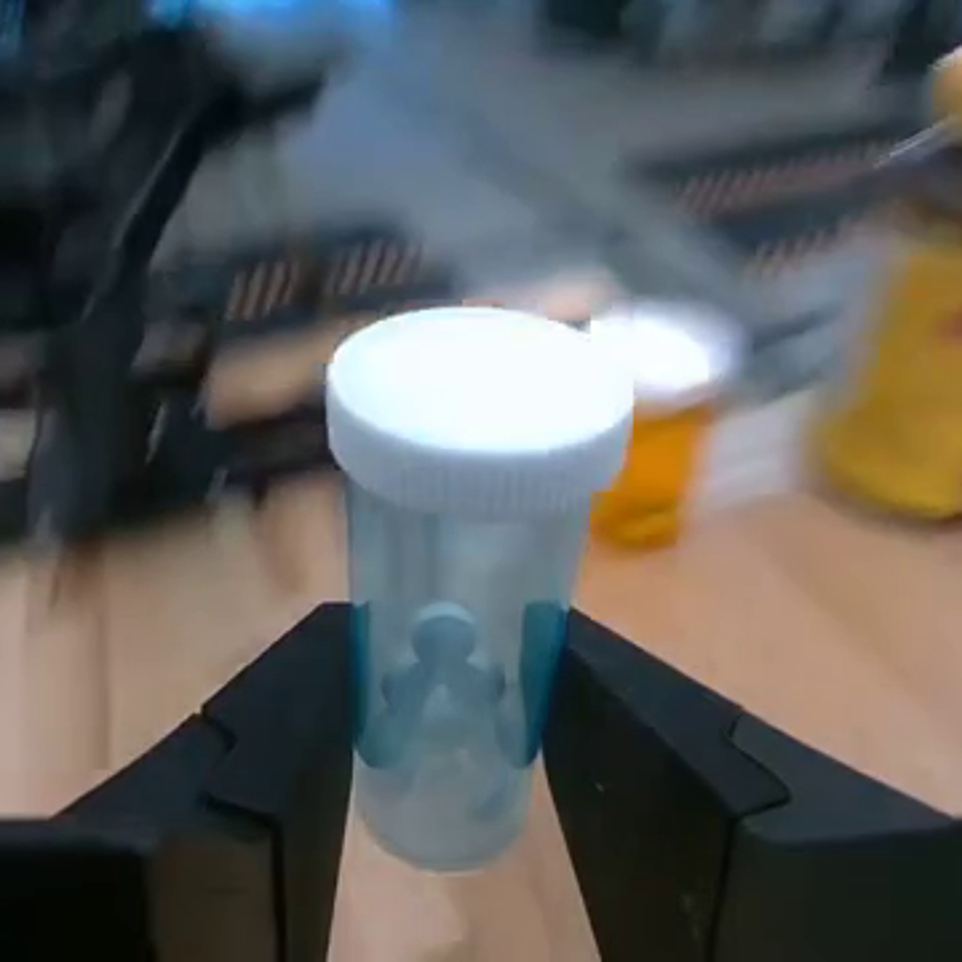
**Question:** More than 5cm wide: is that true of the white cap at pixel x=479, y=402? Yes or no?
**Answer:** no

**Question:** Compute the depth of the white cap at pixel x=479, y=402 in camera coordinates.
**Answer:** The camera is 7.9cm from the white cap at pixel x=479, y=402.

